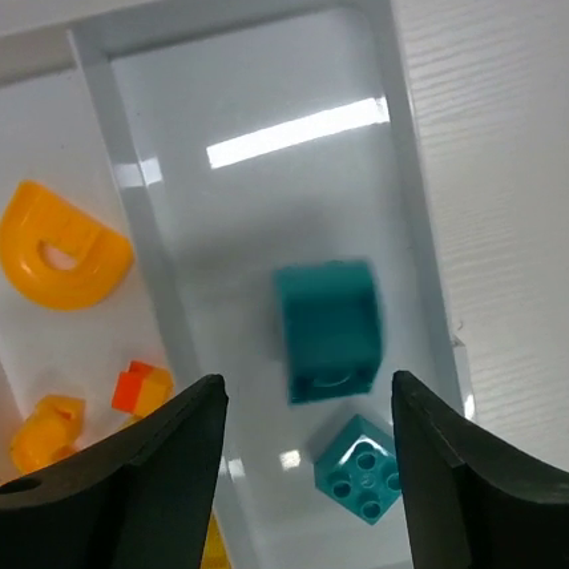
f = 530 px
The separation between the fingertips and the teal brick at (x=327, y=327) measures 4.6 cm.
